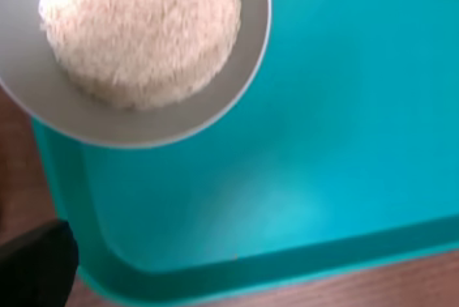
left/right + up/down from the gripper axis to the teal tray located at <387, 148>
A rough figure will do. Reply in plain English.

To center the teal tray located at <387, 148> on the tool axis, the gripper moves 7 cm to the right and 7 cm down.

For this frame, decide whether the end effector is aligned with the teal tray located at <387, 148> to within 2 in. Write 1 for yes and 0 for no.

0

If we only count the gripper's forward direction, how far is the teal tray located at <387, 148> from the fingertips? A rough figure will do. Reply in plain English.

The fingertips would come level with the teal tray located at <387, 148> after a forward move of 15 cm.

